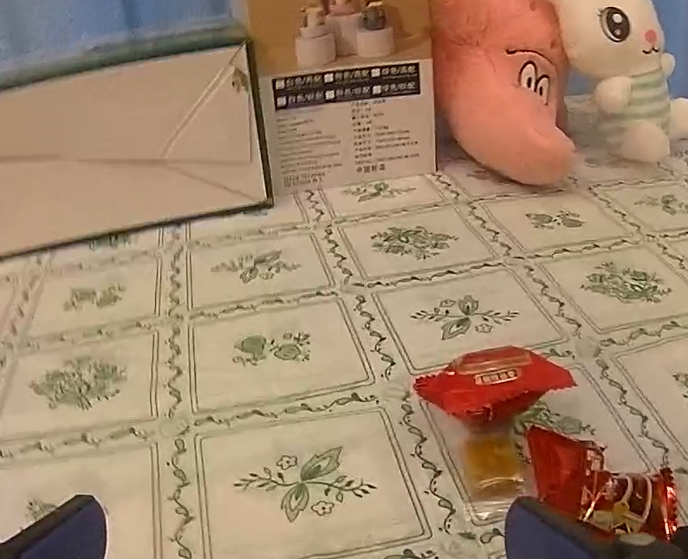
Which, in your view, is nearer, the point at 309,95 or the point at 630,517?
the point at 630,517

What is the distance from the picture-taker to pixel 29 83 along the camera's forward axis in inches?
15.44

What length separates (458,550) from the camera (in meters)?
0.220

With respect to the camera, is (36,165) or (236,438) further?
(36,165)

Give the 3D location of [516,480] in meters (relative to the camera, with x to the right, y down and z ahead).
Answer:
(0.067, 0.076, 0.235)

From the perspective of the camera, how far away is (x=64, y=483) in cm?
25.3

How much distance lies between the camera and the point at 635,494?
209 millimetres

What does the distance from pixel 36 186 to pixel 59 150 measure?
31 millimetres

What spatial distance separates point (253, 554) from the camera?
0.222m

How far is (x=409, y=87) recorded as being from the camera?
18.79 inches

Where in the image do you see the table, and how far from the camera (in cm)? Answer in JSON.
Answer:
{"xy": [289, 353], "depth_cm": 32.2}

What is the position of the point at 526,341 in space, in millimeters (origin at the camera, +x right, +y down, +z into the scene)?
(93, 30, 320)

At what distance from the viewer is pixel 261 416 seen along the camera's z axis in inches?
11.22

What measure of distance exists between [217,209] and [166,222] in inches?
1.50

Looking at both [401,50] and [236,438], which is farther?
[401,50]

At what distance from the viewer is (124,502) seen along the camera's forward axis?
24.4 centimetres

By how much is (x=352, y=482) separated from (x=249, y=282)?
0.542ft

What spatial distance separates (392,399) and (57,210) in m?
0.286
